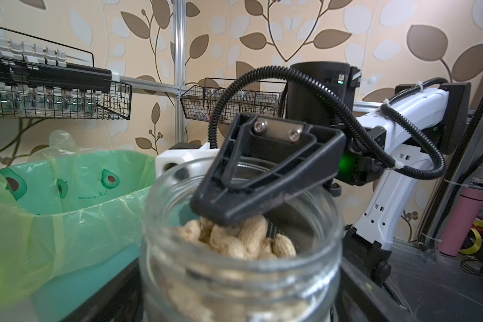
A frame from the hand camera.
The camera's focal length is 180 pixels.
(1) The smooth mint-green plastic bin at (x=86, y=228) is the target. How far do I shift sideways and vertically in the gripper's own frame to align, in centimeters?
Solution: 17 cm left; 6 cm down
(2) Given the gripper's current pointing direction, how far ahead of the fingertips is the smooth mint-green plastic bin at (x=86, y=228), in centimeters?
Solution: 8 cm
